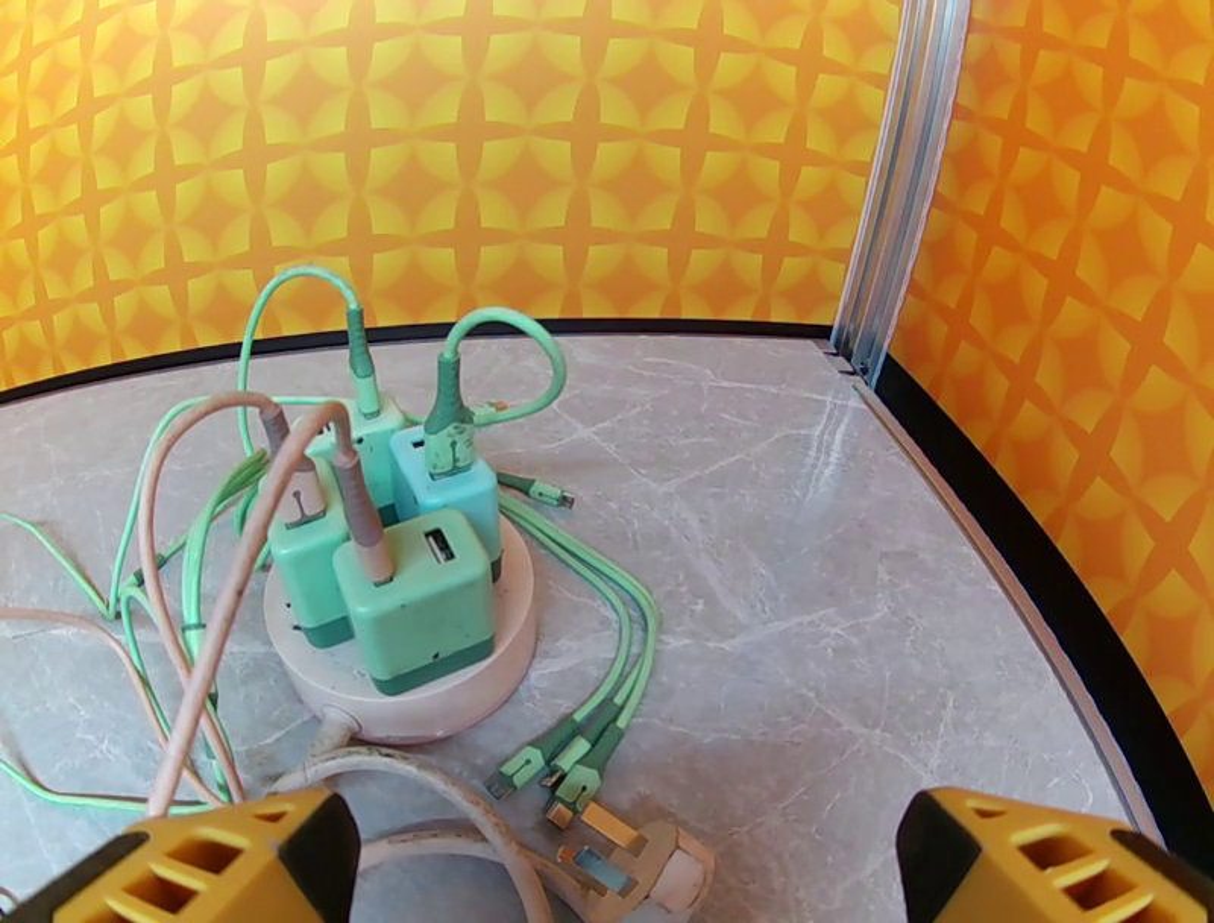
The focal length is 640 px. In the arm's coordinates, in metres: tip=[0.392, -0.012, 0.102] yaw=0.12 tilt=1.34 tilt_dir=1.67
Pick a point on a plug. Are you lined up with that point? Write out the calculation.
Plug: pixel (654, 876)
Spot straight below the gripper: (603, 903)
Error right in the picture ≈ 0.013 m
Error up in the picture ≈ 0.007 m
Picture right, in the arm's axes = (cos(yaw), sin(yaw)) = (cos(0.12), sin(0.12)) = (0.993, 0.120)
Picture up, in the arm's axes = (-sin(yaw), cos(yaw)) = (-0.120, 0.993)
Move = error right × picture right + error up × picture up = 0.013 × (0.993, 0.120) + 0.007 × (-0.120, 0.993) = (0.012, 0.009) m
Goal = tip + move = (0.392, -0.012) + (0.012, 0.009) = (0.404, -0.003) m
Distance to move = √(0.012² + 0.009²) = 0.015 m
Lined up (within 0.02 m)? 0.015 < 0.02, so yes
